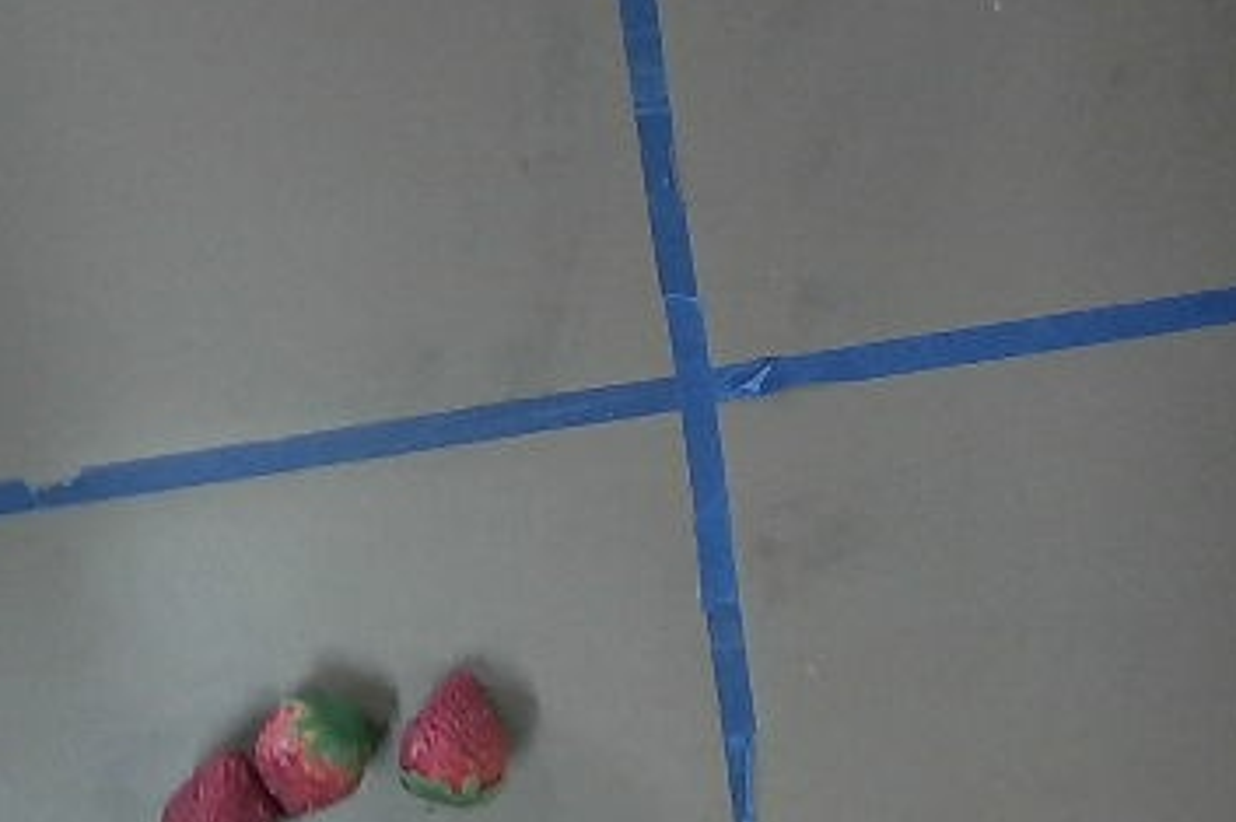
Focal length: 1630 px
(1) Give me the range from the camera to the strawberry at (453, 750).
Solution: 44.2 cm.
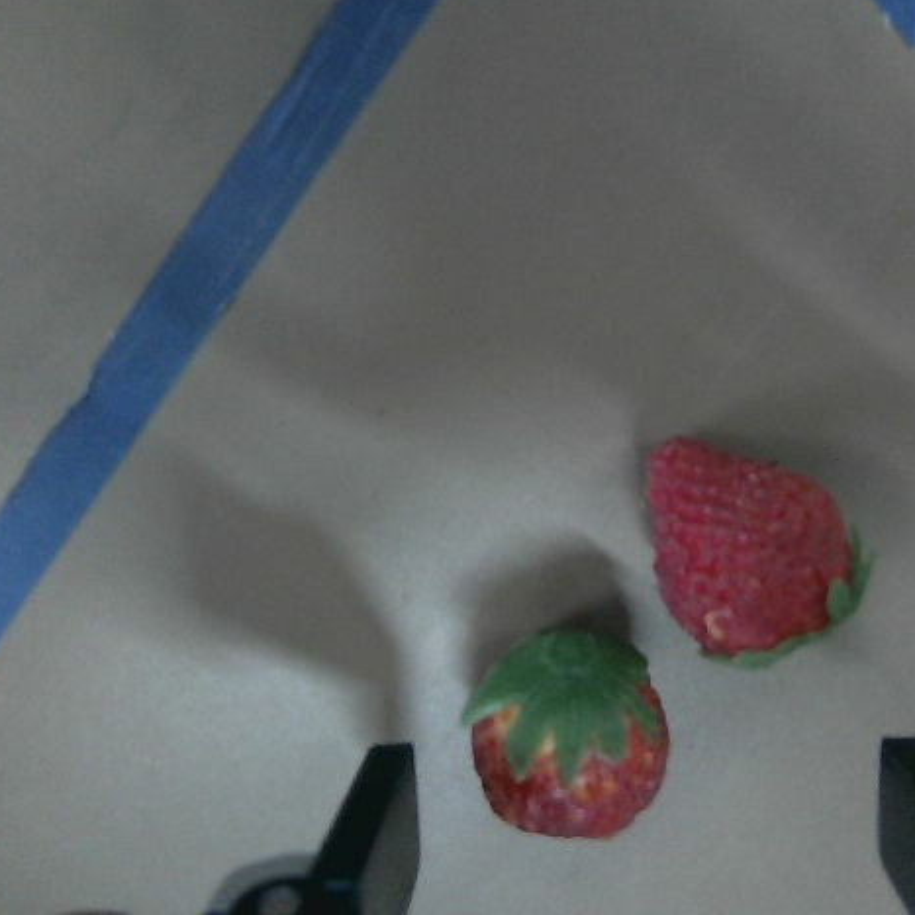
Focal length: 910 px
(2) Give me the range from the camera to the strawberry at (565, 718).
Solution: 13.3 cm.
